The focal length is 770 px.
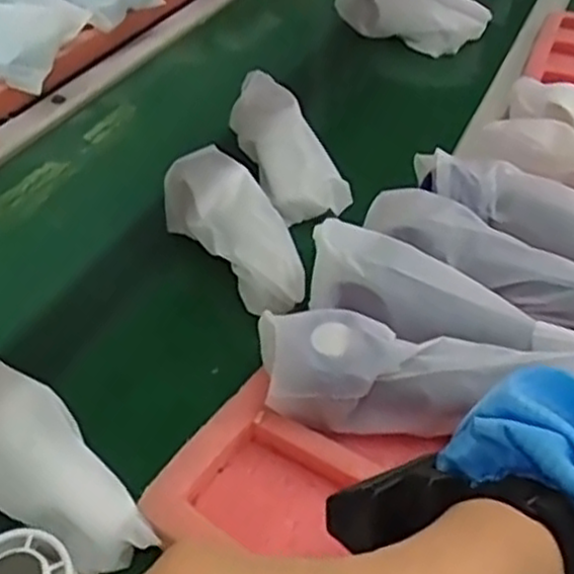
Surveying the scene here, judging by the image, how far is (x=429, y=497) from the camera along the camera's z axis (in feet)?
1.11

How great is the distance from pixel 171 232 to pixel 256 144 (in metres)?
0.13

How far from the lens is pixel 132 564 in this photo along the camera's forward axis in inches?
17.31

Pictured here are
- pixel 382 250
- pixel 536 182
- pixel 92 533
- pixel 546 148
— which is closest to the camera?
pixel 92 533

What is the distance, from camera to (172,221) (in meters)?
0.66

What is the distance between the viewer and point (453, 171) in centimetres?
59.9

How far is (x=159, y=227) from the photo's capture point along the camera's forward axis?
0.67 meters

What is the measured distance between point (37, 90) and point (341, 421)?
20.60 inches

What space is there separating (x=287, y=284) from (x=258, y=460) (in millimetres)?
143

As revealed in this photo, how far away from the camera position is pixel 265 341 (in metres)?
0.48

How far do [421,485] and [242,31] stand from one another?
950 millimetres

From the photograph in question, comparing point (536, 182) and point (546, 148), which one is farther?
point (546, 148)

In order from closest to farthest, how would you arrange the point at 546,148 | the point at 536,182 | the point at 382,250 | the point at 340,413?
the point at 340,413, the point at 382,250, the point at 536,182, the point at 546,148

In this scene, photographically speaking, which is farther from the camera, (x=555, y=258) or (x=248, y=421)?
(x=555, y=258)

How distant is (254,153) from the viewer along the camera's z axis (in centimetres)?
73.6

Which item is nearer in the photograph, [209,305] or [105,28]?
[209,305]

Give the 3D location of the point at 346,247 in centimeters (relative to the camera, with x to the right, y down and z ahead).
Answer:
(4.1, -2.7, 52.2)

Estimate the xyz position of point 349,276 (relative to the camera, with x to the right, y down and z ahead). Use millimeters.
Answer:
(42, -7, 511)

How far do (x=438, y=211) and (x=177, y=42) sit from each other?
61.1 centimetres

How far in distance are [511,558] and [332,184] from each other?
437mm

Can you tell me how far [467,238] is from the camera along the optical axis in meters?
0.55

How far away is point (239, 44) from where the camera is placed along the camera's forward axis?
3.797ft

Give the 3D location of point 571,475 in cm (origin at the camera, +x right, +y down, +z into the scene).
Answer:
(11.6, 7.7, 32.0)
